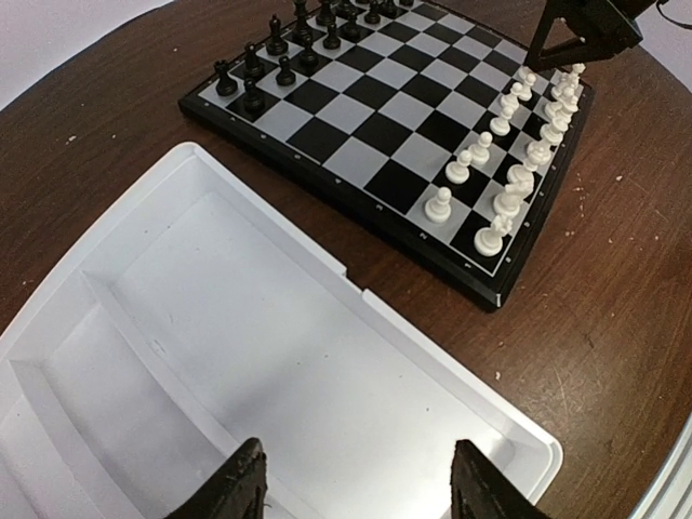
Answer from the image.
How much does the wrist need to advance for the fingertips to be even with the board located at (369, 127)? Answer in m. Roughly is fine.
around 0.20 m
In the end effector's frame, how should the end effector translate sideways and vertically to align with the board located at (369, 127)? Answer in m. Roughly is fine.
right by 0.01 m; up by 0.08 m
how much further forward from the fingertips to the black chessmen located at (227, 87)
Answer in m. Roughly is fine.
around 0.22 m
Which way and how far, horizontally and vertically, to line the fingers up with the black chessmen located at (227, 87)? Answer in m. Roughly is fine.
left by 0.10 m; up by 0.12 m
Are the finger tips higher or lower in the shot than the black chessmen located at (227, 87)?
lower
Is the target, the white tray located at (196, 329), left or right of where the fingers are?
left
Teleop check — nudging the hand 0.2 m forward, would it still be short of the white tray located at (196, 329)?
nope
